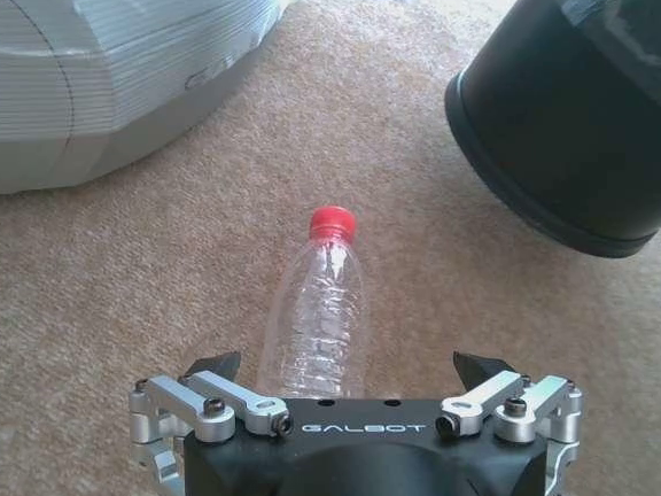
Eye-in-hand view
the depth at the spot at pixel (334, 136)?
~0.425m
What distance separates the spot at pixel (43, 257) from the spot at pixel (169, 168)?
~0.111m
How much is the distance from the spot at pixel (334, 136) to the spot at pixel (474, 310)?
~0.202m
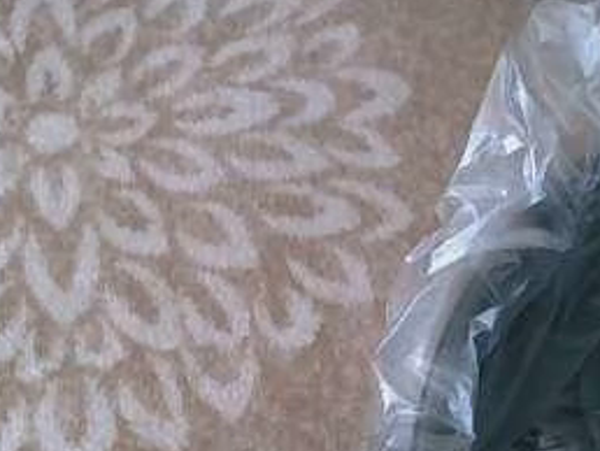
the depth at the spot at pixel (196, 368)?
~0.506m
What distance separates the spot at pixel (152, 289) from the spot at pixel (196, 368)?
~0.055m
How much is the distance from the spot at pixel (103, 210) to the spot at pixel (275, 280)?
~0.112m
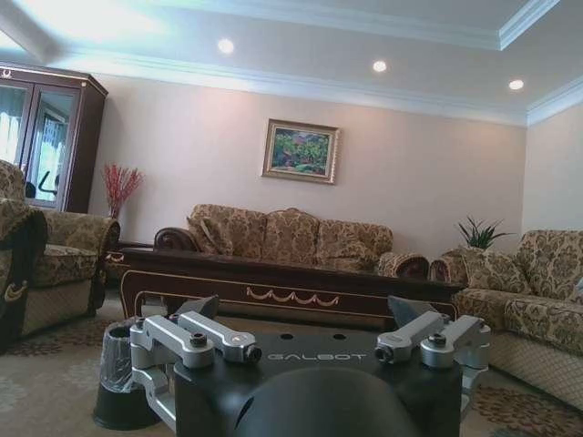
the depth at the spot at pixel (227, 198)?
~3.817m
What distance separates the spot at pixel (321, 184) from the spot at pixel (278, 166)?
~0.503m
How much is the distance from the spot at pixel (522, 136) to the spot at pixel (36, 361)?
~4.796m
